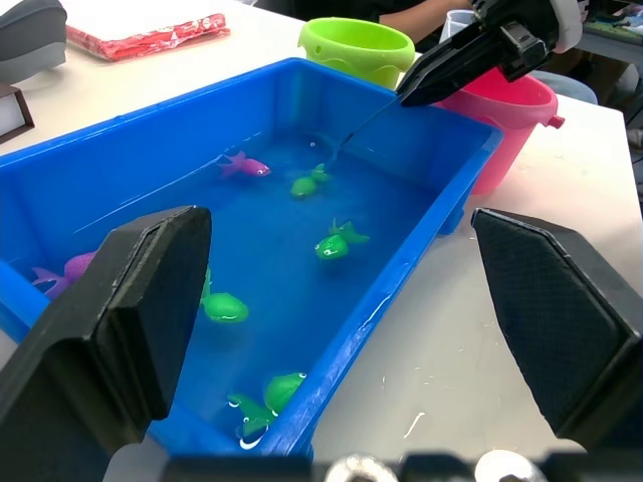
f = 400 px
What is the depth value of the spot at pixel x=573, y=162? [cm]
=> 44.1 cm.
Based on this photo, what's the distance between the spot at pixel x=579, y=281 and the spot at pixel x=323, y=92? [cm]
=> 29.8 cm.
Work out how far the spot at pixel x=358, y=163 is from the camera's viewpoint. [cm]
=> 34.0 cm.
